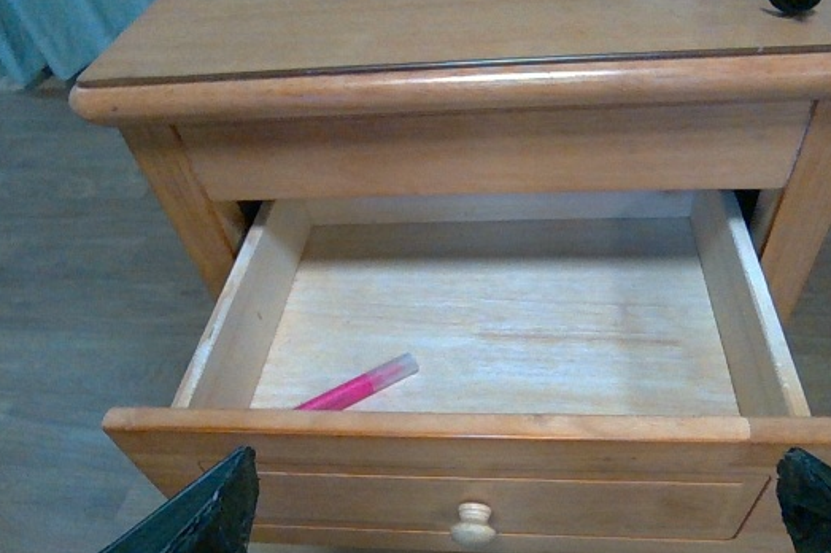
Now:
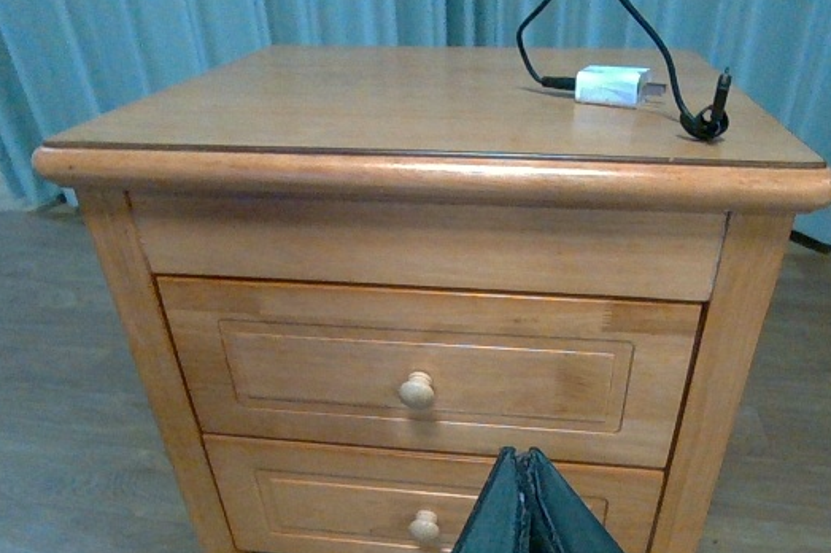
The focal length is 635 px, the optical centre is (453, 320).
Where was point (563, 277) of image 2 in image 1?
[634, 175]
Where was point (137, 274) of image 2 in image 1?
[195, 204]
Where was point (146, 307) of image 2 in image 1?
[210, 234]
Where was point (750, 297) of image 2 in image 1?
[828, 181]
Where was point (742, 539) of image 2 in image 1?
hidden
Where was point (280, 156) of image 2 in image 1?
[335, 78]
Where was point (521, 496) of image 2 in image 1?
on the gripper
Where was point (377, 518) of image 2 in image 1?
hidden
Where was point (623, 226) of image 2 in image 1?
[701, 120]
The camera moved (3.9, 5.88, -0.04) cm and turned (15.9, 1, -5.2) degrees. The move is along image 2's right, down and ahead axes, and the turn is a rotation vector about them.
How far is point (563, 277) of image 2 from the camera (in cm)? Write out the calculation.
Same point in image 1: (634, 175)
Lens distortion: small
With the camera's turn undone = (634, 175) rotated by (-15.9, -1, 5.2) degrees = (623, 370)
Shift in y = 370 - 277 = 93 px
Pixels from centre = 370 - 320 = 50 px
Depth = (focal length × move down - pixels from centre × move ahead) / shift = (635 × 5.88 - 50 × (-0.04)) / 93 = (3733.8 - (-2)) / 93 = 3735.8 / 93 = 40.2 cm
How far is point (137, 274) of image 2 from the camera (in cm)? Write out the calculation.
Same point in image 1: (195, 204)
Lens distortion: small
With the camera's turn undone = (195, 204) rotated by (-15.9, -1, 5.2) degrees = (190, 358)
Shift in y = 358 - 274 = 84 px
Pixels from centre = 358 - 320 = 38 px
Depth = (focal length × move down - pixels from centre × move ahead) / shift = (635 × 5.88 - 38 × (-0.04)) / 84 = (3733.8 - (-1.52)) / 84 = 3735.32 / 84 = 44.5 cm
